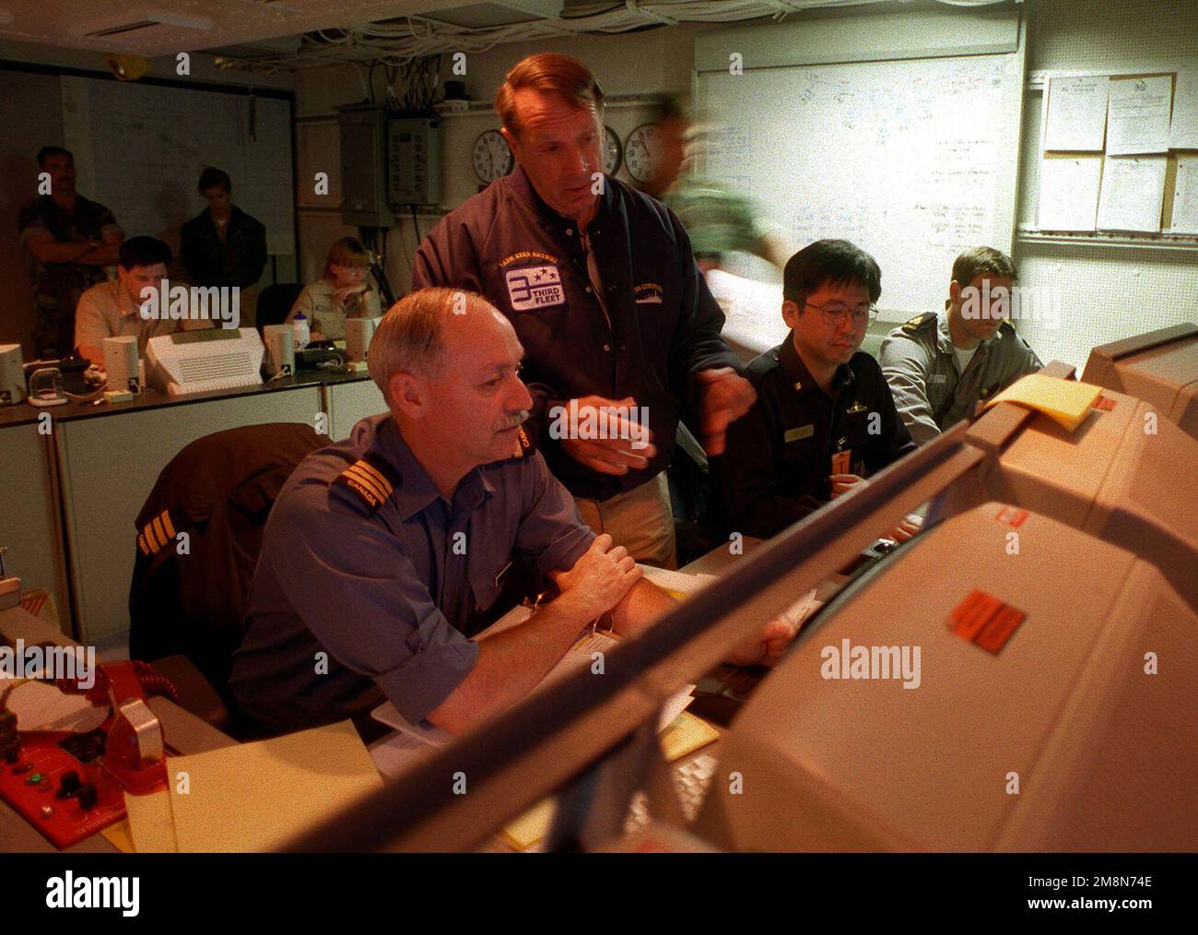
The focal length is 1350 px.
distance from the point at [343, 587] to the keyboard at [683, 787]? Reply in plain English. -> approx 0.64 meters
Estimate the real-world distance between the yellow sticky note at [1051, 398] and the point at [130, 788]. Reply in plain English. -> Estimated: 1.41 meters.
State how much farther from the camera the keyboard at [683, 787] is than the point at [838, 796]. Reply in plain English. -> 0.68 meters more distance.
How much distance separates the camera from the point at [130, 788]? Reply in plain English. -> Maybe 1.96 meters.
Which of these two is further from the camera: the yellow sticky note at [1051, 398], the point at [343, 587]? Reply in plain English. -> That would be the point at [343, 587].
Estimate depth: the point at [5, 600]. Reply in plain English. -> The camera is 2.27 meters from the point at [5, 600].
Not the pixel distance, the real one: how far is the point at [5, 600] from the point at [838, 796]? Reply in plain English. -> Somewhere around 1.58 meters.
